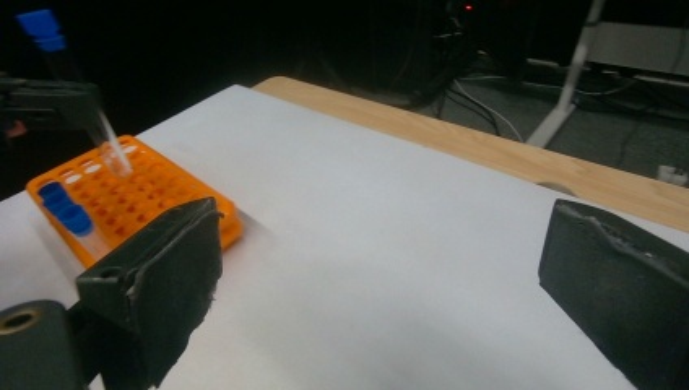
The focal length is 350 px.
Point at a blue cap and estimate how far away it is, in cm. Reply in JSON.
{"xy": [39, 21], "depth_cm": 16.1}
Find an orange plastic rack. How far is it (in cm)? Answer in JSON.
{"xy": [122, 202], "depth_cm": 35.9}
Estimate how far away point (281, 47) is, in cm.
159.3
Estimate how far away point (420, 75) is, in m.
1.60
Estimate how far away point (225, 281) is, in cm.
32.6
